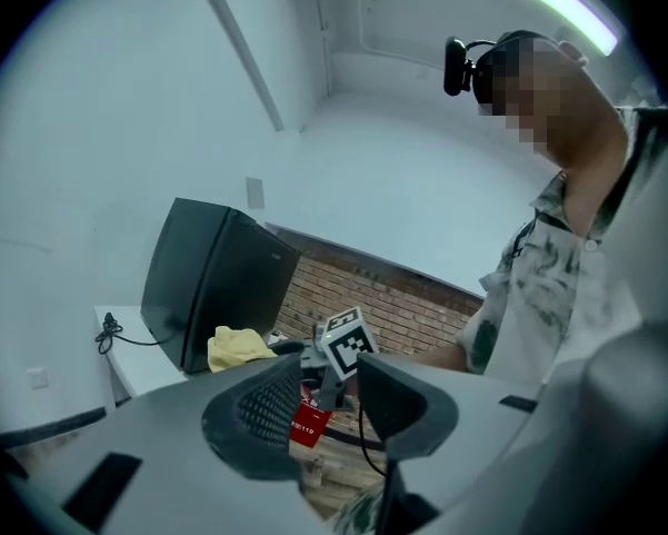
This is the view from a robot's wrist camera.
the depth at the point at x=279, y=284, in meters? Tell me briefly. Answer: Around 0.667 meters.
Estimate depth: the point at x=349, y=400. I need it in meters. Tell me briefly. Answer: Approximately 0.240 meters.
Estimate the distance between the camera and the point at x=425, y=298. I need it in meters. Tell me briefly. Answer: Around 1.117 meters.
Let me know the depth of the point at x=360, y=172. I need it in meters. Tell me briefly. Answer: About 1.191 meters.
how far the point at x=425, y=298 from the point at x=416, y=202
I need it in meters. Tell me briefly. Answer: Roughly 0.698 meters in a straight line.
